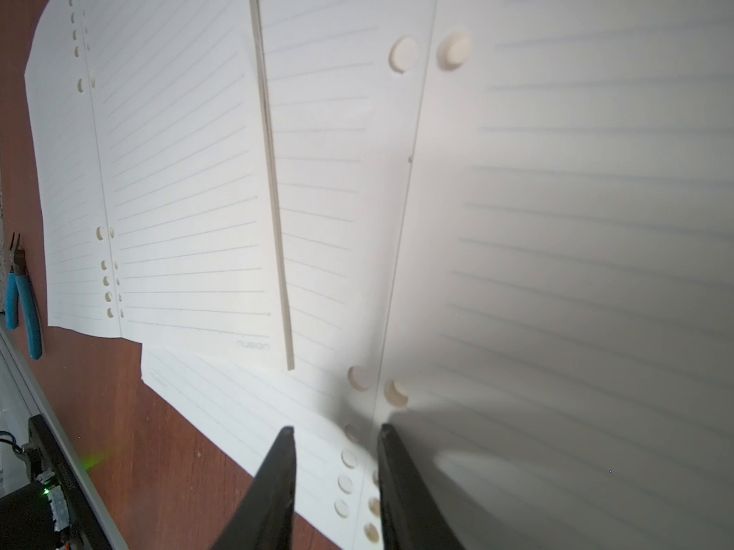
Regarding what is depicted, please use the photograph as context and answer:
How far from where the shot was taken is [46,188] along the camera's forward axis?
0.231 m

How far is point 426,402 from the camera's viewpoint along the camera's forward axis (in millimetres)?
89

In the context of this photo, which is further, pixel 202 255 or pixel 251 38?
pixel 202 255

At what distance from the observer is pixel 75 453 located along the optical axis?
269mm

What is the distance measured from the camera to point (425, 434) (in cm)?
9.0

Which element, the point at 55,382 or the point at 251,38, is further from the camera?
the point at 55,382

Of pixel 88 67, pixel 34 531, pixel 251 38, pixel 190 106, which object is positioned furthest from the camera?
pixel 34 531

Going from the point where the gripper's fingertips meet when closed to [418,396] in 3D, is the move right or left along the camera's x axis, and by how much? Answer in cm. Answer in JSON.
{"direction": "right", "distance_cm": 2.1}

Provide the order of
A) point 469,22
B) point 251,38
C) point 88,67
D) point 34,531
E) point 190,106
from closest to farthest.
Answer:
point 469,22
point 251,38
point 190,106
point 88,67
point 34,531

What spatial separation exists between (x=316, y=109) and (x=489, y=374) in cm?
8.6

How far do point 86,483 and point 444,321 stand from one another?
361mm

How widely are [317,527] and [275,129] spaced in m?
0.137

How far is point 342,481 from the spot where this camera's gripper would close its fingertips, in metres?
0.021

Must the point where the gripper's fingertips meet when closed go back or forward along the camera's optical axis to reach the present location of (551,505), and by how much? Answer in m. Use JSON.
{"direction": "back", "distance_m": 0.019}

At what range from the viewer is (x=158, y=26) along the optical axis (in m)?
0.129

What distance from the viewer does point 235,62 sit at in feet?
0.352

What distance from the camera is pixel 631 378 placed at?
0.066 metres

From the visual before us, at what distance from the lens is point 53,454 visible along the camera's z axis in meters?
0.282

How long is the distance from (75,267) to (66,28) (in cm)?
14.7

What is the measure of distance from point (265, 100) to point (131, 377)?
188 mm

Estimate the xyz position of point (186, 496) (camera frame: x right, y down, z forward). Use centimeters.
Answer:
(-10.3, 11.7, 16.9)

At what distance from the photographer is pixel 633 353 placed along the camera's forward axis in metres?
0.066

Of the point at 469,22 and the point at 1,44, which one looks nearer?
the point at 469,22

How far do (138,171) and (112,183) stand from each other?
34mm

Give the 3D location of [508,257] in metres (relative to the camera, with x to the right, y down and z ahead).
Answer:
(0.032, -0.004, 0.074)

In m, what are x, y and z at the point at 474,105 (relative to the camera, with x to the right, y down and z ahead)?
(0.024, -0.037, 0.073)

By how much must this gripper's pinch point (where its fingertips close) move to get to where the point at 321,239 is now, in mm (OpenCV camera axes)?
(-9, -61, 3)
